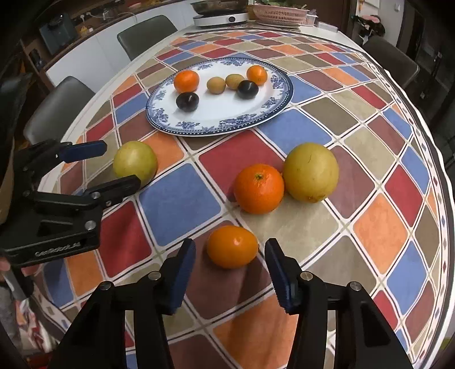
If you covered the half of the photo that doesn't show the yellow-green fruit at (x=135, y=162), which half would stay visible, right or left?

Left.

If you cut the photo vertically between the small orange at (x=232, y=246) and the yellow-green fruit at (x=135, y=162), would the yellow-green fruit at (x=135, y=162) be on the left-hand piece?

Yes.

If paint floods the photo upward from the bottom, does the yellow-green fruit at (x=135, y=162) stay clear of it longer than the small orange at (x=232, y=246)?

Yes.

